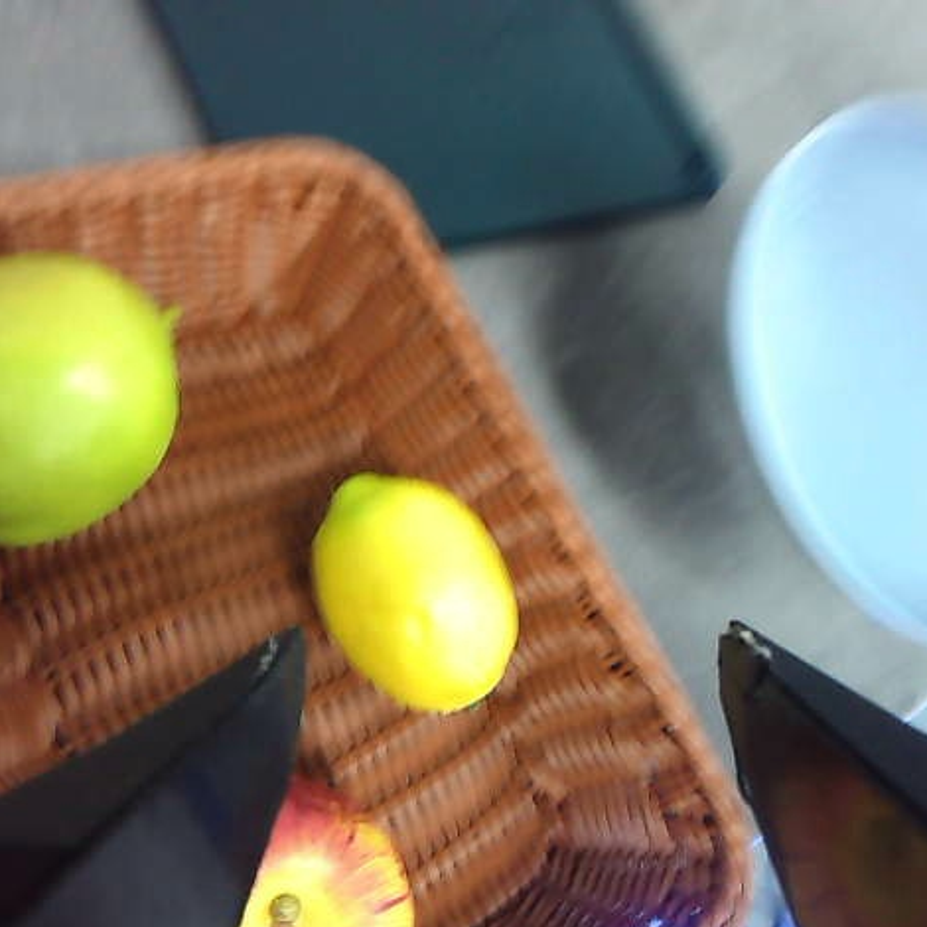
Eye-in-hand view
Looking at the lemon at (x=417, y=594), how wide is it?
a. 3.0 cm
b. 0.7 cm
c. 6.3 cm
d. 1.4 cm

c

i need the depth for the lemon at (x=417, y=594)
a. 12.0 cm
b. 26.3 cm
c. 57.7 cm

b

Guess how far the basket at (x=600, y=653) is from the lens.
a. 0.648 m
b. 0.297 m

b

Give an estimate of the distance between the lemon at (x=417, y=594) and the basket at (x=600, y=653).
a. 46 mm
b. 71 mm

b

